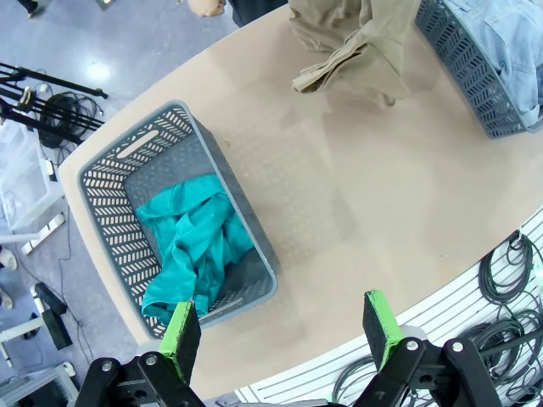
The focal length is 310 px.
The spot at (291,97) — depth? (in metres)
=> approx. 0.503 metres
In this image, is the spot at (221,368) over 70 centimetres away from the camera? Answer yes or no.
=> no
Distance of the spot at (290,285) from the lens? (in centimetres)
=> approx. 50.8 centimetres
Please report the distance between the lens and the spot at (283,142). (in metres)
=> approx. 0.506 metres
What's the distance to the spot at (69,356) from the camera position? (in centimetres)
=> approx. 158.5 centimetres
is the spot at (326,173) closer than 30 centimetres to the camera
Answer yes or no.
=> no
